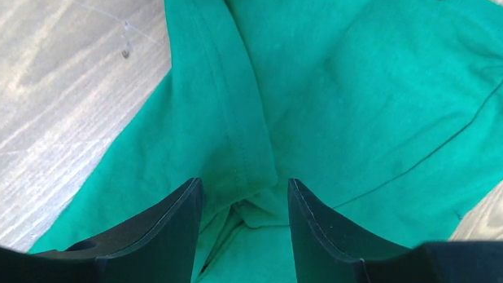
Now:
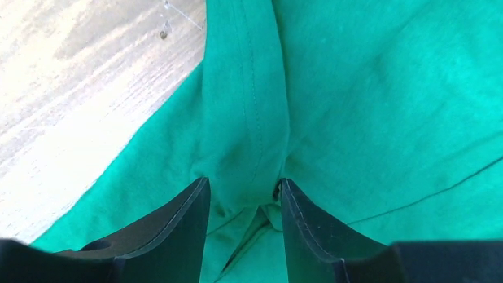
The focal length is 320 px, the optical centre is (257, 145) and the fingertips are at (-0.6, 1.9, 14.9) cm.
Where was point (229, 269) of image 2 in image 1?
[209, 269]
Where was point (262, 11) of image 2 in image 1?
[222, 21]
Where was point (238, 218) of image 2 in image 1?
[215, 221]
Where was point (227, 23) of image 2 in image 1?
[191, 34]
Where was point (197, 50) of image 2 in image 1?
[159, 65]
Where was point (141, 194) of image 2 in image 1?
[118, 206]
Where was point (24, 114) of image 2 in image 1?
out of view
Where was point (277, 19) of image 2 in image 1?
[238, 27]
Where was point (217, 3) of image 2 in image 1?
[178, 19]
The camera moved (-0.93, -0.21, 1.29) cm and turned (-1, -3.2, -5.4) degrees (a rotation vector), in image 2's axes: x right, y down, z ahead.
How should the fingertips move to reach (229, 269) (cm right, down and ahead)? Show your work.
In image 1: (209, 269)
Lens distortion: small
Corrected for the turn = (209, 269) rotated by (1, 3.2, 5.4) degrees = (216, 258)
Shift in x = 216 - 229 = -13 px
Pixels from centre = 216 - 257 = -41 px
Depth = (focal length * move right - pixels from centre * move ahead) / shift = (320 * (-0.93) - (-41) * 1.29) / (-13) = (-297.6 - (-52.89)) / (-13) = -244.71 / (-13) = 18.8 cm
Right of the camera = (x - centre x) * depth / focal length = (229 - 257) * 18.8 / 320 = -1.6 cm
Down from the camera = (y - centre y) * depth / focal length = (269 - 145) * 18.8 / 320 = 7.3 cm
From the fingertips = (right, down, depth) - fingertips = (-1.6, 7.3, 18.8) - (-0.6, 1.9, 14.9) = (-1.0, 5.4, 3.9) cm
Between the fingers? no
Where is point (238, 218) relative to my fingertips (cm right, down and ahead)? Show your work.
In image 1: (215, 221)
Lens distortion: small, but the shift is too small to rely on once the turn is undone
Depth: about 18.0 cm
Right of the camera = (x - centre x) * depth / focal length = (238 - 257) * 18.0 / 320 = -1.1 cm
Down from the camera = (y - centre y) * depth / focal length = (218 - 145) * 18.0 / 320 = 4.1 cm
From the fingertips = (right, down, depth) - fingertips = (-1.1, 4.1, 18.0) - (-0.6, 1.9, 14.9) = (-0.5, 2.2, 3.1) cm
Between the fingers? no
